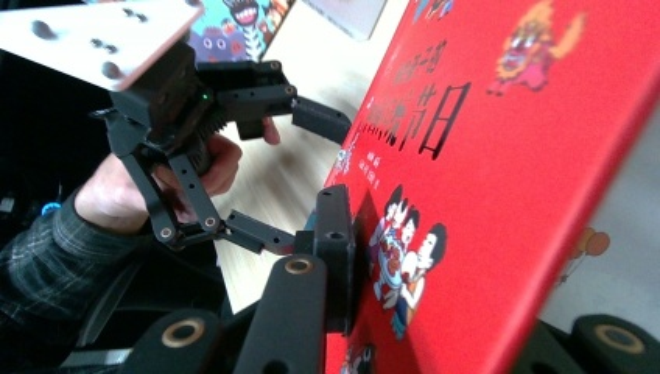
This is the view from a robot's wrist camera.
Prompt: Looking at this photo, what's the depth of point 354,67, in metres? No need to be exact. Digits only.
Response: 0.24

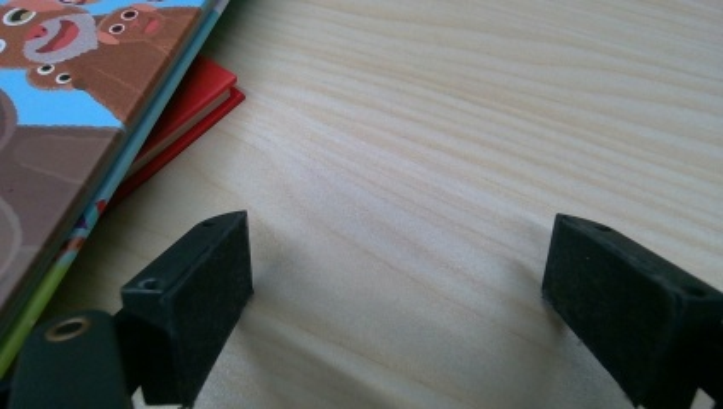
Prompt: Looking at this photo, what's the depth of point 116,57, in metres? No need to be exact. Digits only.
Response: 0.10

